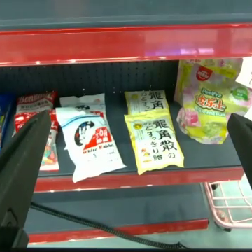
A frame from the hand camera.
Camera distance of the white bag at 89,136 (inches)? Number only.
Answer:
22.8
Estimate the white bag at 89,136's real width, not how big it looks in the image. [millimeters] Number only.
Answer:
119
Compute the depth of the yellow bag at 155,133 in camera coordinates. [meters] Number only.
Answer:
0.623
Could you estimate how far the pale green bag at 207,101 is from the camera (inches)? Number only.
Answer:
21.9
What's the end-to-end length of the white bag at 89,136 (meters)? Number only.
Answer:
0.176
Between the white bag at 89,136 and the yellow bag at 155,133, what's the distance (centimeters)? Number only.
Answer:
17.9
